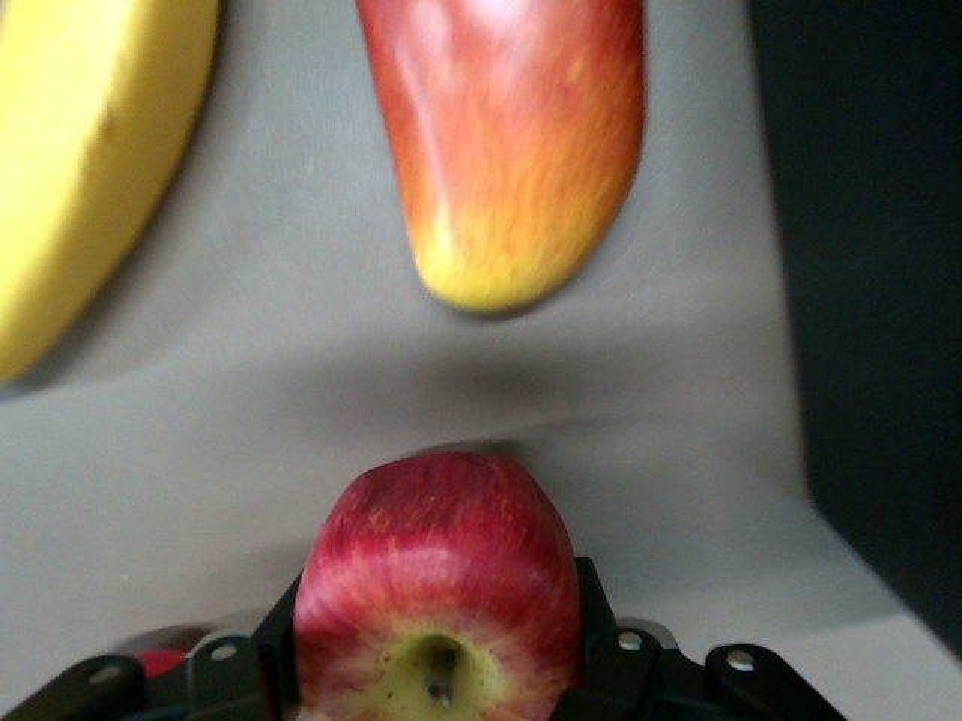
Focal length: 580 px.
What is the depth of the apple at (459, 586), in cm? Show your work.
Real span ≈ 6.1 cm
Opposite edges: (299, 586), (576, 586)
Apparent span = 576 - 299 = 277 px
Distance from the camera = focal length * real span / apparent span = 580 * 6.1 / 277 = 12.8 cm
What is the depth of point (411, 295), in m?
0.171
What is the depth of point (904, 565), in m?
0.142
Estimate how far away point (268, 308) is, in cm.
17.2
